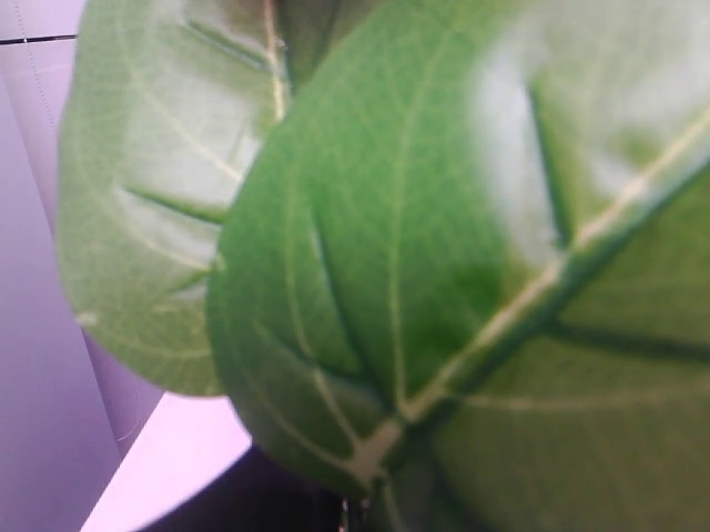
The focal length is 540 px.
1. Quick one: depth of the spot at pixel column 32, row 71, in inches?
31.8 in.
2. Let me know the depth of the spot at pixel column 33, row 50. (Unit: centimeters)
81.5 cm.
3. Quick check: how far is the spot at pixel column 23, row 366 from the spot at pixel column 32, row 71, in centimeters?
42.4 cm.
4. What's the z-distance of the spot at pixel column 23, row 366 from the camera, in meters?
0.762 m.
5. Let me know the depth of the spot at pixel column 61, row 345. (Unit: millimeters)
843 mm.
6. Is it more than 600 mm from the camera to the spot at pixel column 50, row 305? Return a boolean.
True
